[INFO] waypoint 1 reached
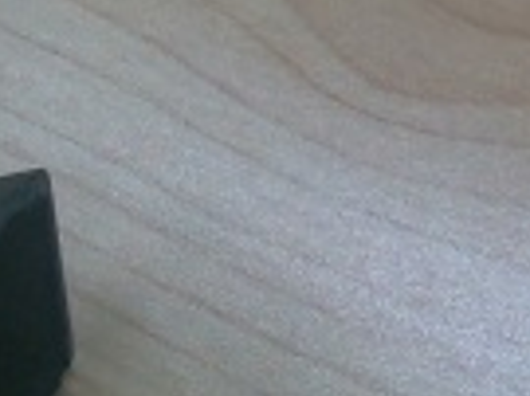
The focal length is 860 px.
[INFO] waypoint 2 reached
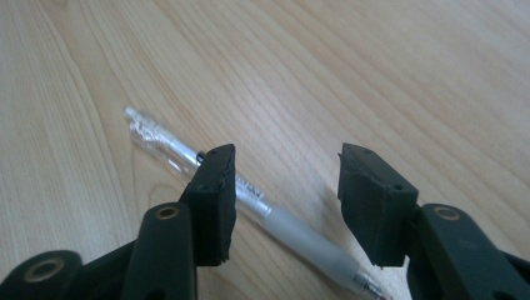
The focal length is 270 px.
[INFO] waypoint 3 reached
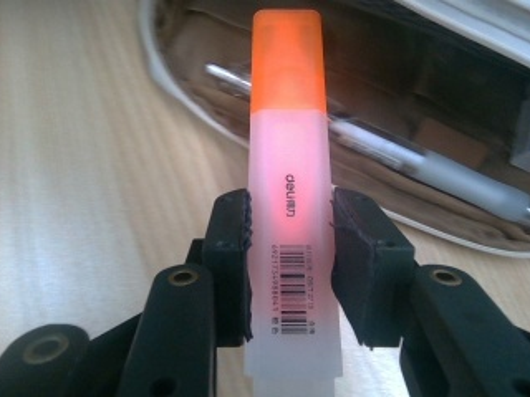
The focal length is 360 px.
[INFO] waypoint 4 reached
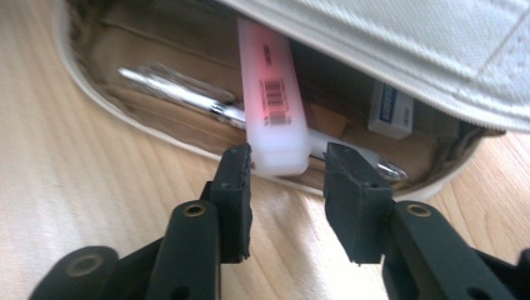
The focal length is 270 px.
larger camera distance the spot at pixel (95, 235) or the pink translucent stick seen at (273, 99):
spot at pixel (95, 235)
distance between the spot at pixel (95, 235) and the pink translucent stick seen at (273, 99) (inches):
4
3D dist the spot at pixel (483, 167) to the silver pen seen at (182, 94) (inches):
7
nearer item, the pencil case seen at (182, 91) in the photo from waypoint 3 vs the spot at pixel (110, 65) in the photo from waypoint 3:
pencil case seen at (182, 91) in the photo from waypoint 3
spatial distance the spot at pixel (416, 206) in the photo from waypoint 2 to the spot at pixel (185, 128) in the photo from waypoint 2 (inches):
4
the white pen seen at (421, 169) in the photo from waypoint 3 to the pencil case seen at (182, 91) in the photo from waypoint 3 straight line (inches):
4
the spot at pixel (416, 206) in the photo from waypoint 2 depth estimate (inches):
3
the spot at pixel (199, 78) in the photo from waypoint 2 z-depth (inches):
6
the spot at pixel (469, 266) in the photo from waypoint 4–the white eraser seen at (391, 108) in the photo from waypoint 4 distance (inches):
4
